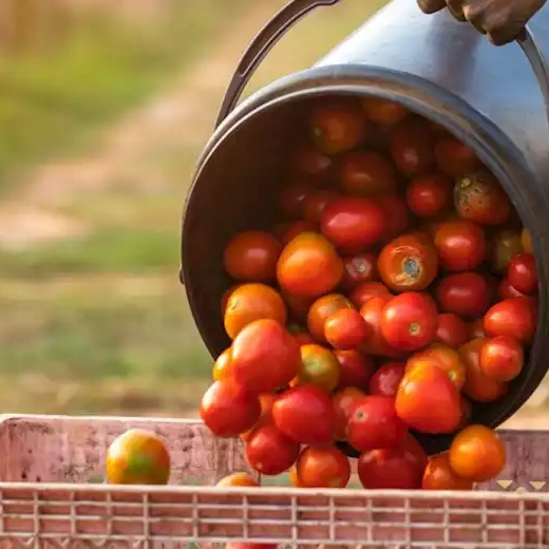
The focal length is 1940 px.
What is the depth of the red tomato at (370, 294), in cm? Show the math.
Edge pixels: (350, 299), (387, 288)
Physical size ≈ 6.8 cm
Size in the image = √((387 - 350)² + (299 - 288)²) = 39 px
Depth = focal length × physical size / size in the image = 1940 × 6.8 / 39 = 338.3 cm
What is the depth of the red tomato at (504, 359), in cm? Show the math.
Edge pixels: (501, 336), (501, 382)
Physical size ≈ 7.4 cm
Size in the image = 382 - 336 = 46 px
Depth = focal length × physical size / size in the image = 1940 × 7.4 / 46 = 312.1 cm
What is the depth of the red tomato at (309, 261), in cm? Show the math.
Edge pixels: (276, 267), (343, 267)
Physical size ≈ 11.7 cm
Size in the image = 343 - 276 = 67 px
Depth = focal length × physical size / size in the image = 1940 × 11.7 / 67 = 338.8 cm
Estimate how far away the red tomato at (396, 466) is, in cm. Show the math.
Edge pixels: (356, 463), (426, 463)
Physical size ≈ 11.3 cm
Size in the image = 426 - 356 = 70 px
Depth = focal length × physical size / size in the image = 1940 × 11.3 / 70 = 313.2 cm
